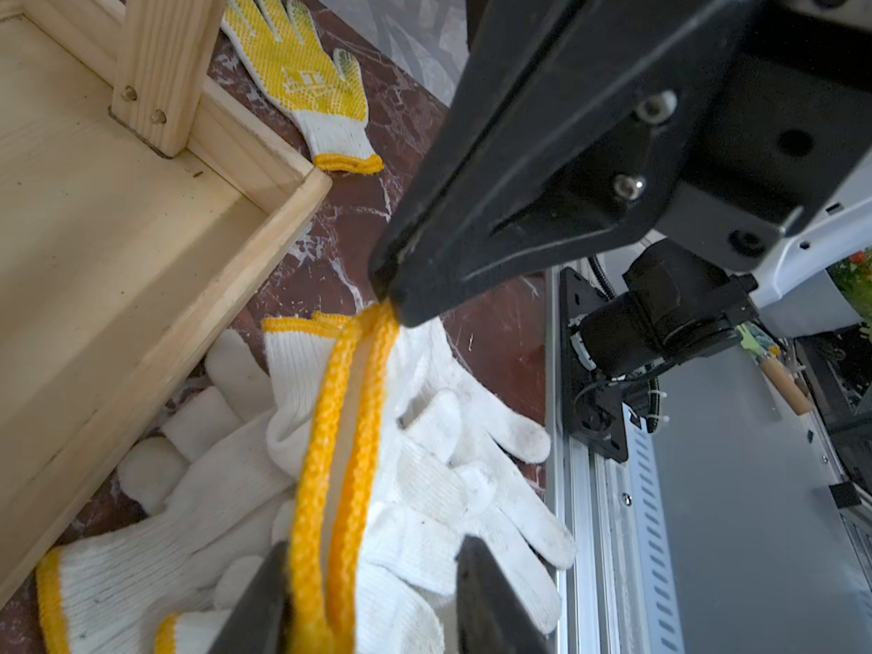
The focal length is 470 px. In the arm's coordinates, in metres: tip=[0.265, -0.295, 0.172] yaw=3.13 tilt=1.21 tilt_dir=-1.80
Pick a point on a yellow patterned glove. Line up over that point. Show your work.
Yellow patterned glove: pixel (299, 66)
Where the gripper would land: (200, 637)
Error right in the image ~ -0.010 m (measured parallel to the ground, though from here the point appears right of the landing spot)
Error up in the image ~ 0.422 m
Image right, in the arm's axes = (cos(yaw), sin(yaw)) = (cos(3.13), sin(3.13)) = (-1.000, 0.012)
Image up, in the arm's axes = (-sin(yaw), cos(yaw)) = (-0.012, -1.000)
Move = error right * image right + error up * image up = -0.010 * (-1.000, 0.012) + 0.422 * (-0.012, -1.000) = (0.005, -0.422) m
Target = tip + move = (0.265, -0.295) + (0.005, -0.422) = (0.270, -0.717) m
Length of the move = sqrt(0.005**2 + (-0.422)**2) = 0.422 m
Lined up already (within 0.02 m)? 0.422 >= 0.02, so no
